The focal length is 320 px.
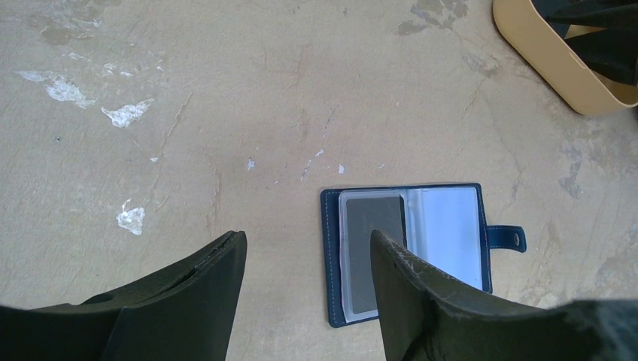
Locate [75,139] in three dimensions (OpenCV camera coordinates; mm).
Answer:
(-156, -28, 201)

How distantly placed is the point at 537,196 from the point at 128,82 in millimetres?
377

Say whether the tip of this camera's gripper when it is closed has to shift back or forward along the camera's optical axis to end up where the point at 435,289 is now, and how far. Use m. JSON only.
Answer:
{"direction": "back", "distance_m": 0.069}

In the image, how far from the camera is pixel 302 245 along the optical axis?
0.242 metres

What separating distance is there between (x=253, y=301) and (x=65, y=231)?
0.124 metres

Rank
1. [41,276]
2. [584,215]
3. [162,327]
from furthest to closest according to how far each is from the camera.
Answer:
[584,215], [41,276], [162,327]

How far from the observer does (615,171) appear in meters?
0.375

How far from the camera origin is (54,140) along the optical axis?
19.7 cm

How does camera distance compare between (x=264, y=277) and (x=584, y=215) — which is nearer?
(x=264, y=277)

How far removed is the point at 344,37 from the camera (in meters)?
0.273

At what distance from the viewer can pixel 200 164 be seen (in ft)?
0.735

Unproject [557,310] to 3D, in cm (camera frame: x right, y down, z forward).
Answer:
(2.7, 1.5, 3.7)

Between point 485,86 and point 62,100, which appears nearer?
point 62,100

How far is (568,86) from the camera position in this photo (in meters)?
0.332

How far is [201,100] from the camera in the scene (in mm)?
229

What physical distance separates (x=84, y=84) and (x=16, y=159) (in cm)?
5.9

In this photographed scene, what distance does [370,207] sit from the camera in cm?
25.2

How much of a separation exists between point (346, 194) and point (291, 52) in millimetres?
120

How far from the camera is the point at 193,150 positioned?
22.4 cm

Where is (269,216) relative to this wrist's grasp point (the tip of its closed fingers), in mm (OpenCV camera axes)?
(-32, -1, 88)

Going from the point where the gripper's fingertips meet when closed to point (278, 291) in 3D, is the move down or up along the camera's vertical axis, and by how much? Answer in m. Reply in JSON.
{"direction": "down", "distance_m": 0.053}

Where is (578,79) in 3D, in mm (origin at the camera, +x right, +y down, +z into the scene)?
(254, -104, 320)

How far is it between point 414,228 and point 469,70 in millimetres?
171

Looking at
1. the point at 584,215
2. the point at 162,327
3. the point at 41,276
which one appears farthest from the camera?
the point at 584,215

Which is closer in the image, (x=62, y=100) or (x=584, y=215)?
(x=62, y=100)

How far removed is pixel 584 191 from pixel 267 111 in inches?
13.95

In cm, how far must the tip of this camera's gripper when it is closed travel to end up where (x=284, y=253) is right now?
9.5
